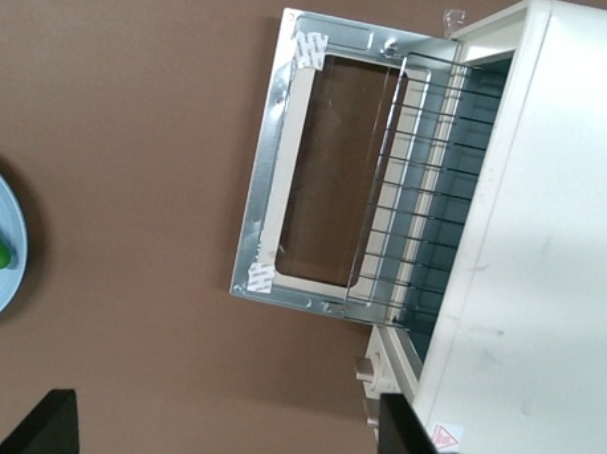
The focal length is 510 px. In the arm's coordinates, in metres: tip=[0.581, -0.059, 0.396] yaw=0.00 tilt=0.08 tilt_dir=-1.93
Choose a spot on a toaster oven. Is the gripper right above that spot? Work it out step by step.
Toaster oven: at (555, 258)
Where the gripper would land: (271, 198)
Error right in the picture ≈ 0.192 m
Error up in the picture ≈ -0.015 m
Picture right, in the arm's axes = (cos(yaw), sin(yaw)) = (cos(0.00), sin(0.00)) = (1.000, 0.000)
Picture up, in the arm's axes = (-sin(yaw), cos(yaw)) = (0.000, 1.000)
Move = error right · picture right + error up · picture up = 0.192 · (1.000, 0.000) + (-0.015) · (0.000, 1.000) = (0.192, -0.015) m
Target = tip + move = (0.581, -0.059) + (0.192, -0.015) = (0.773, -0.074) m
Length of the move = √(0.192² + (-0.015)²) = 0.193 m
Lined up (within 0.02 m)? 0.193 ≥ 0.02, so no
